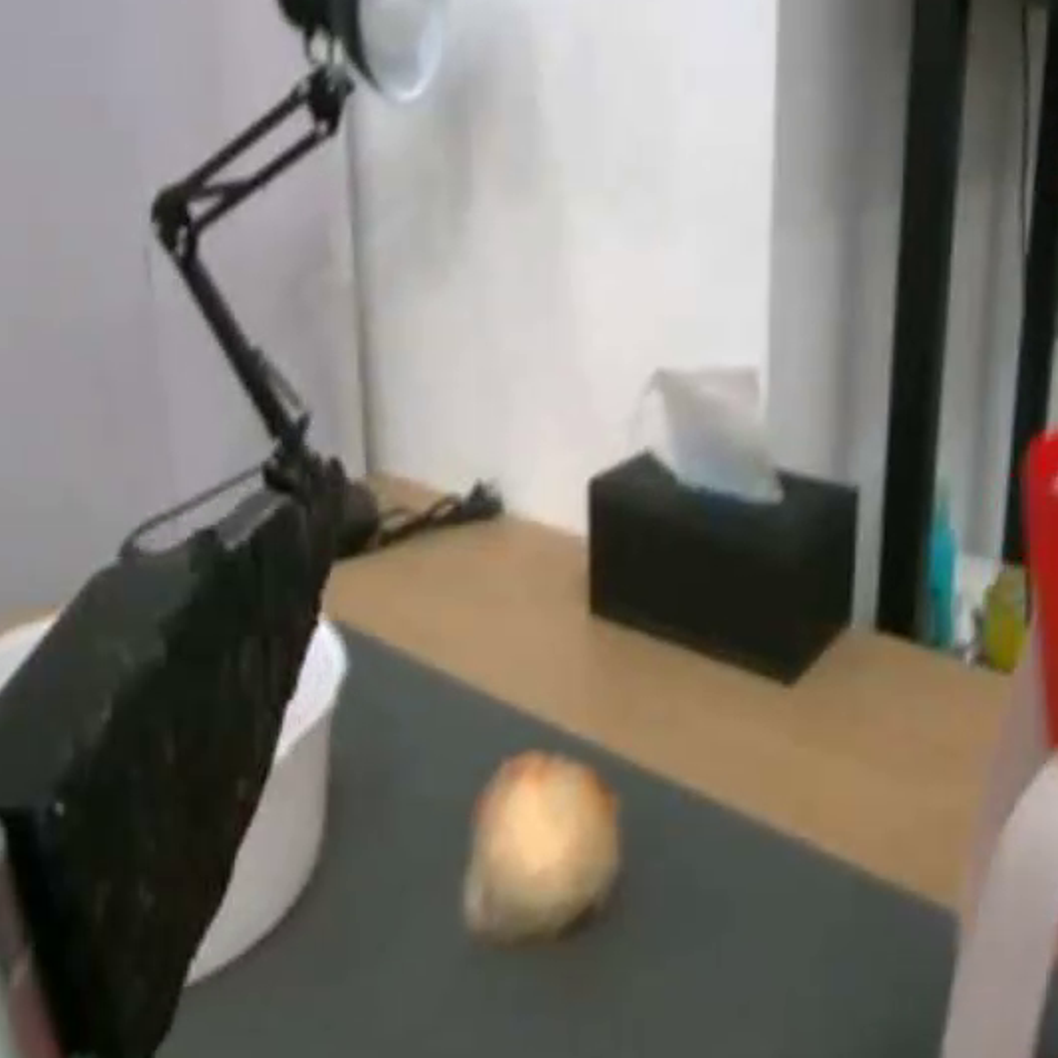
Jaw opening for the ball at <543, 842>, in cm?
8.4 cm.

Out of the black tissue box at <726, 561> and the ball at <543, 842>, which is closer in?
The ball.

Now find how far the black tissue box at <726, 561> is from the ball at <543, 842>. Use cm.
29.5 cm.

